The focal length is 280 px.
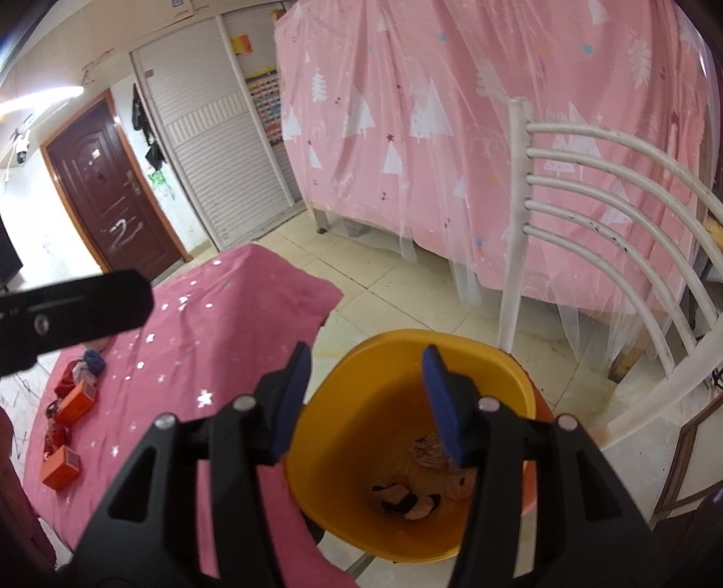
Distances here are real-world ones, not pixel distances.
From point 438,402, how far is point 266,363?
7.13 inches

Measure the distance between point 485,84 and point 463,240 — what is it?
54.6cm

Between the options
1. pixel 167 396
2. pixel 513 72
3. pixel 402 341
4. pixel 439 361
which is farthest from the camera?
pixel 513 72

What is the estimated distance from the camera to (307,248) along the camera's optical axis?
73.68 inches

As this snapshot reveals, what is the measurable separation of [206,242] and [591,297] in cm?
298.4

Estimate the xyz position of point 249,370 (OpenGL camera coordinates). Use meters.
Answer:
(-0.094, -0.069, -0.202)

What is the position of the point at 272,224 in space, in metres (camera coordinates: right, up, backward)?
(-0.818, 0.526, -2.272)

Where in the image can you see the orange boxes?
(60, 470)

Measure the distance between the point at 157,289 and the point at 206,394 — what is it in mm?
253

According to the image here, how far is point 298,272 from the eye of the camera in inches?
14.54

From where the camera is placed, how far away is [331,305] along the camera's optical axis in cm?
39.0

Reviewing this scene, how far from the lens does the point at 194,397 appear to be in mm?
164

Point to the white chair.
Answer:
(633,225)

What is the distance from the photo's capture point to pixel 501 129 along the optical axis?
677mm

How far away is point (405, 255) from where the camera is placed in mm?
1244

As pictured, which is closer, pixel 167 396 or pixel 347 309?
pixel 167 396

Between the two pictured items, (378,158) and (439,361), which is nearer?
(439,361)

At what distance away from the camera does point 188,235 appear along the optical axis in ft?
7.74

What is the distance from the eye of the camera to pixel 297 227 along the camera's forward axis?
2183 mm
